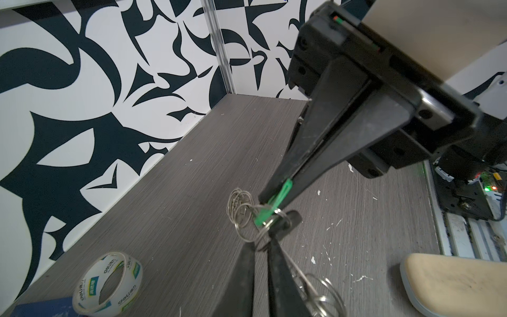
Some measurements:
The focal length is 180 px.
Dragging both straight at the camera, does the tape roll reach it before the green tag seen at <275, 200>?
no
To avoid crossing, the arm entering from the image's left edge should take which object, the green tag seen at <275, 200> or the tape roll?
the tape roll
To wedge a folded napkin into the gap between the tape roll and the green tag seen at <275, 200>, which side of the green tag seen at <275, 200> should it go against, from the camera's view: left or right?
left
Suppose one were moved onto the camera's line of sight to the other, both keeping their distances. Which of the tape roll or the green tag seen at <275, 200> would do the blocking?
the green tag
